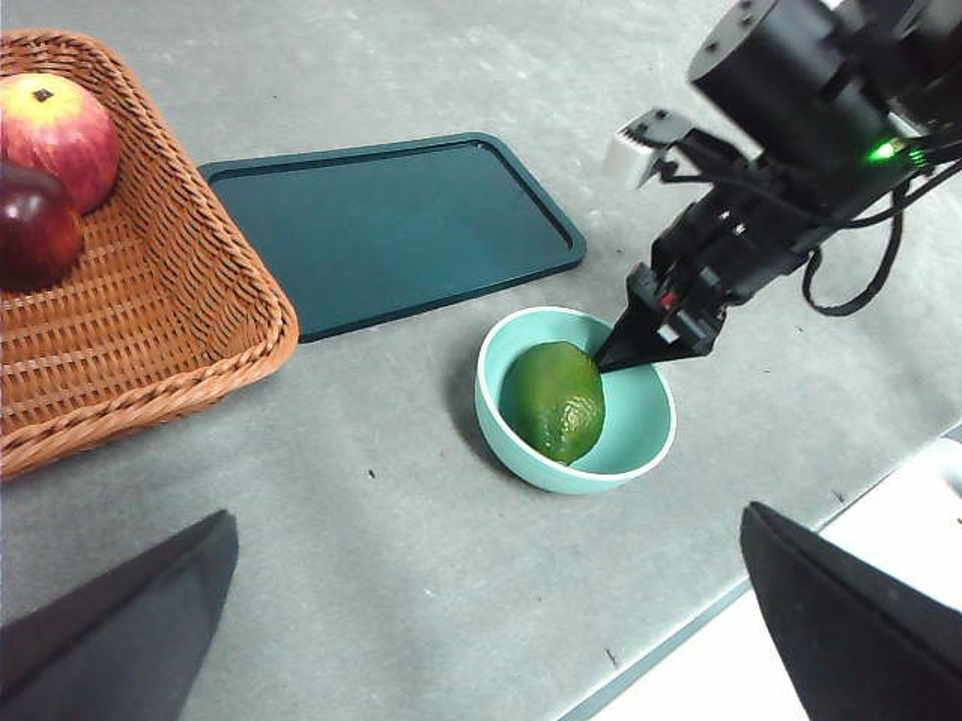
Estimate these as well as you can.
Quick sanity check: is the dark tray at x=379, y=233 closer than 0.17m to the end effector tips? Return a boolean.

false

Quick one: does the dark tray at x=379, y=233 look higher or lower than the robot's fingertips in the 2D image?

higher

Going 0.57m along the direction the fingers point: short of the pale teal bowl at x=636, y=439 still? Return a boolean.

false

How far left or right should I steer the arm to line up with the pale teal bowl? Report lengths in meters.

right 0.086m

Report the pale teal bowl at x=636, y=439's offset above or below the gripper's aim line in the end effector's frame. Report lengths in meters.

down 0.118m

